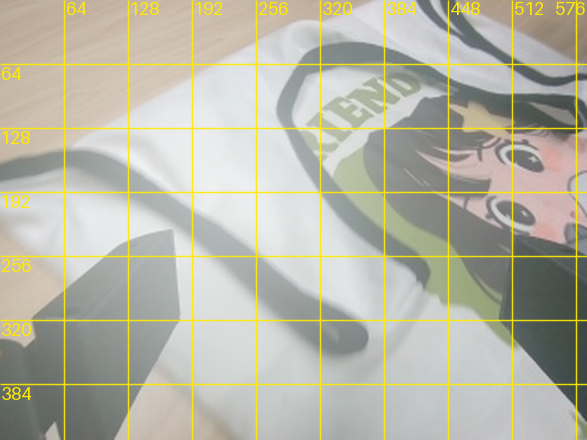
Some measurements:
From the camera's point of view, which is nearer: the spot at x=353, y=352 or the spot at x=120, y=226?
The spot at x=353, y=352.
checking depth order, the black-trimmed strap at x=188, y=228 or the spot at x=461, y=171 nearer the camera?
The black-trimmed strap at x=188, y=228.
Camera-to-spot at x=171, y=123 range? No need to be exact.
188 mm.
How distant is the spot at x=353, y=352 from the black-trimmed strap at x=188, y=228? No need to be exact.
81 mm.
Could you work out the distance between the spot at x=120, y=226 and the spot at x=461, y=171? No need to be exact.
162 mm.
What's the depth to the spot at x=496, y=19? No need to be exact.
324 mm.
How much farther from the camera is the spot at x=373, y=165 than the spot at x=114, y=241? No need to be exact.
40 mm.
